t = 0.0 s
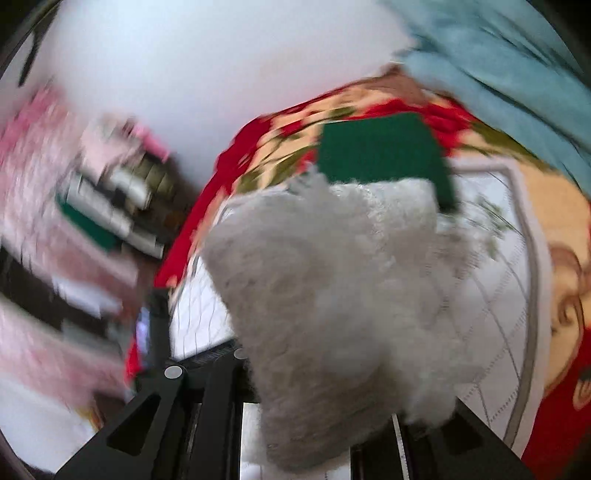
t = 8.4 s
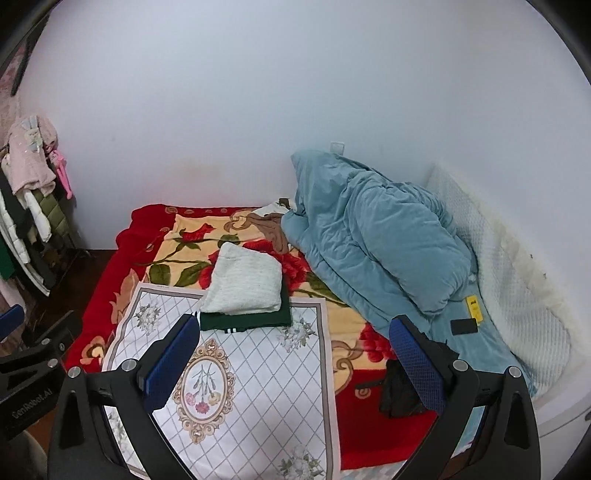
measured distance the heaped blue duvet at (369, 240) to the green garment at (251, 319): 538 millimetres.
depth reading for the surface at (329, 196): 1027 millimetres.
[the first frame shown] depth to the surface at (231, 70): 882 millimetres.
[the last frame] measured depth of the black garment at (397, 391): 613 millimetres.
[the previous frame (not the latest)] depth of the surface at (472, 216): 199 millimetres.
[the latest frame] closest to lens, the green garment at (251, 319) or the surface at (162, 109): The green garment at (251, 319).
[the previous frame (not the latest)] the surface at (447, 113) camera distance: 300 millimetres.
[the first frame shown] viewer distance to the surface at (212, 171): 1671 millimetres.
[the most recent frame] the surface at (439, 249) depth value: 708 millimetres.
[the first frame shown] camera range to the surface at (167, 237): 1523 millimetres.
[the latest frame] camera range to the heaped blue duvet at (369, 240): 846 millimetres.
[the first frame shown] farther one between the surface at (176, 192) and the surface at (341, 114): The surface at (176, 192).
